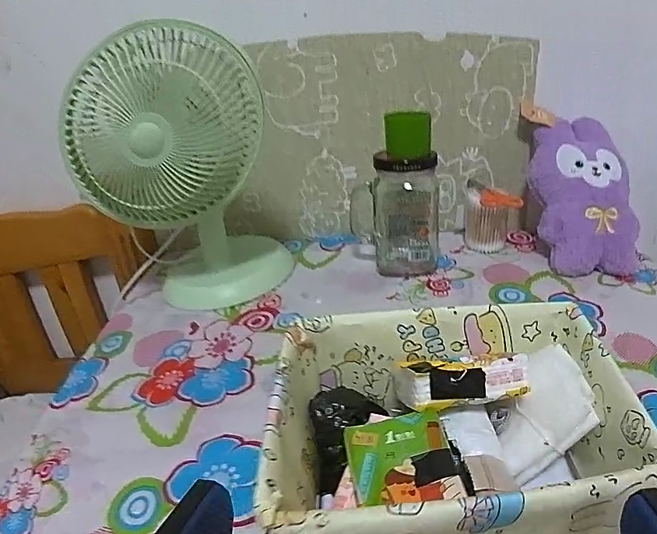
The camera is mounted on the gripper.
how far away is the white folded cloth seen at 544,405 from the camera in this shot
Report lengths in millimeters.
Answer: 253
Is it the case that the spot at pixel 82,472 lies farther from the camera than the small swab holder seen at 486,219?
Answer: no
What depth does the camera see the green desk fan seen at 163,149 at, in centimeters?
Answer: 42
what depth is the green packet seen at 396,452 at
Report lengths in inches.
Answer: 9
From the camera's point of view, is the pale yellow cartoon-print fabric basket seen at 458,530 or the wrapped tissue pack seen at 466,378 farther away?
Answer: wrapped tissue pack
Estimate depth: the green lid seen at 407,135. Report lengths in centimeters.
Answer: 50
